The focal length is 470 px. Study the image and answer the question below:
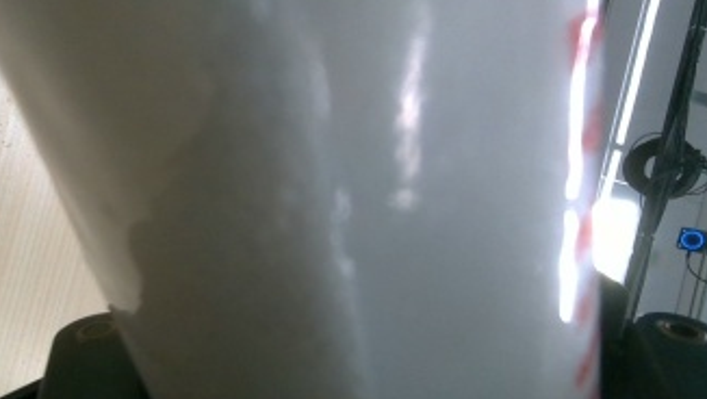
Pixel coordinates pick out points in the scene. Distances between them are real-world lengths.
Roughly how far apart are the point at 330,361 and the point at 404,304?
0.011 meters

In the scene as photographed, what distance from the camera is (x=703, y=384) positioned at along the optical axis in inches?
2.60

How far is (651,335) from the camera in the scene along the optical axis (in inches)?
2.93

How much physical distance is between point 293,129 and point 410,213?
1.7cm

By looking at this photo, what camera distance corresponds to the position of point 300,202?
0.051 m

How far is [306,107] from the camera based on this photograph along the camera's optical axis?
49mm

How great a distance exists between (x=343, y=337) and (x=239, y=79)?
0.103 feet

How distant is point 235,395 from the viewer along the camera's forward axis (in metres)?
0.058

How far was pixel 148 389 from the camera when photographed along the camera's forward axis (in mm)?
64

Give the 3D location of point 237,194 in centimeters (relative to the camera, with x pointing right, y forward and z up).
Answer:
(-1.3, 5.1, 0.1)

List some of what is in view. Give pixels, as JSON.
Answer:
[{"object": "blue light", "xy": [692, 239]}]

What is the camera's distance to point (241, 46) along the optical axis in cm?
4.6

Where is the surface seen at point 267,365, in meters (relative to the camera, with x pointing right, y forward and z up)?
(-0.010, 0.056, -0.020)

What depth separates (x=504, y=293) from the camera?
0.198 ft

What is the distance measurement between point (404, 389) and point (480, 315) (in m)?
0.013
